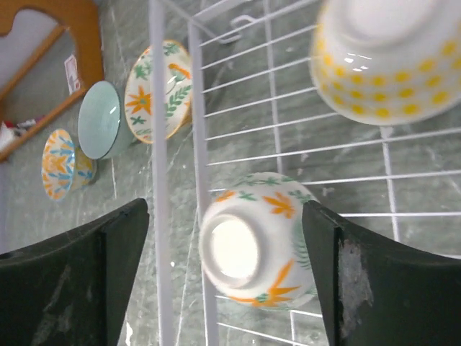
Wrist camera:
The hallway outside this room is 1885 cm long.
Question: How far ahead along the tool axis is the yellow-dotted bowl at pixel (389, 58) from the TCP (centimeters)? No need to be exact. Reply in plain English.
Answer: About 7 centimeters along the axis.

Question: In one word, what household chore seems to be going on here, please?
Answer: Dishes

Question: Looking at the gripper, is the yellow-dotted bowl at pixel (389, 58) off to its left or its right? Reply in plain English.
Answer: I'm going with right.

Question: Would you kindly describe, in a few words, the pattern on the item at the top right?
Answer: Rows of yellow dots

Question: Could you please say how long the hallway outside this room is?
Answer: 1885 cm

Question: Is the orange-flowered bowl at pixel (251, 245) on the left or right of the gripper as seen in the photo? Reply in plain English.
Answer: It's right for the orange-flowered bowl at pixel (251, 245).

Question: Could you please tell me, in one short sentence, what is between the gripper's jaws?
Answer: An upturned white bowl with orange flowers is between the jaws.

